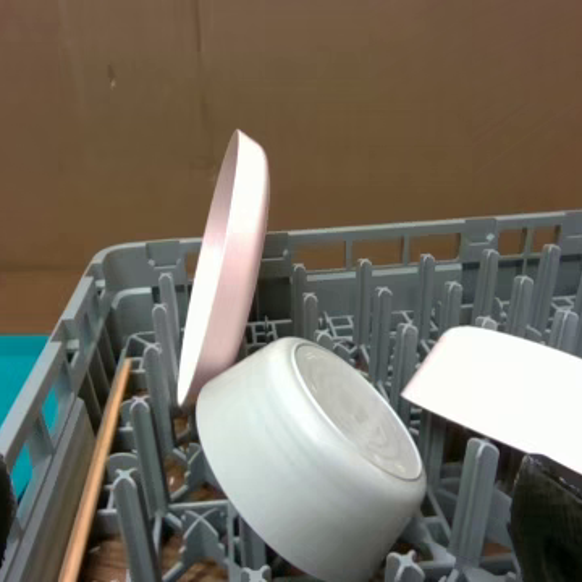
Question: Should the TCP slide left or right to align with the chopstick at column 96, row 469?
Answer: left

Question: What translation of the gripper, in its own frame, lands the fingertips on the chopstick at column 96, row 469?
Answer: 101 millimetres to the left / 160 millimetres down / 170 millimetres forward

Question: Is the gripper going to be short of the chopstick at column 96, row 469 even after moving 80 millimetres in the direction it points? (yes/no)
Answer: yes

